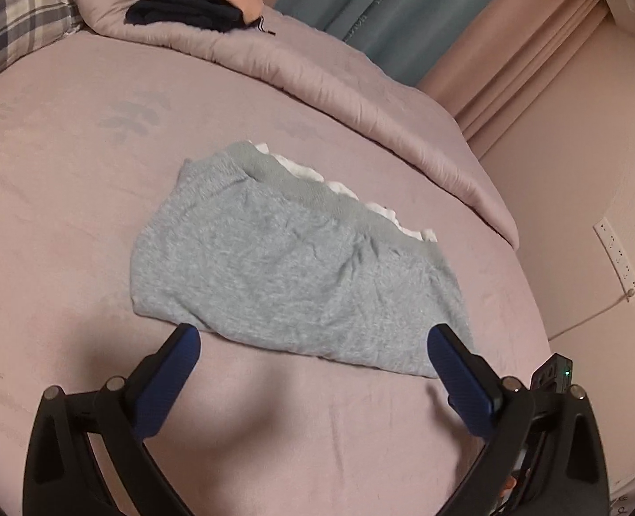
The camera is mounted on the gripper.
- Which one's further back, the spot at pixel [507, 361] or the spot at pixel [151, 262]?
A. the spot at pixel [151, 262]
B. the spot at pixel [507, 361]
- B.
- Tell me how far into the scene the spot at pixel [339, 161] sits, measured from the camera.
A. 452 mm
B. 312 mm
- A.
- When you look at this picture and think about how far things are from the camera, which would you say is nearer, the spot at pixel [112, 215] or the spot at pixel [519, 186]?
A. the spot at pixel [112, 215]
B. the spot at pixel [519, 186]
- A.
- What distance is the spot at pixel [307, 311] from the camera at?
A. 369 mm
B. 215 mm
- B.
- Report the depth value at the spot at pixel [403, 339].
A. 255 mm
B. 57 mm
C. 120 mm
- A.
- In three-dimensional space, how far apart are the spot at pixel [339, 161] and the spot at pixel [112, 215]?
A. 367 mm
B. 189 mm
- A.
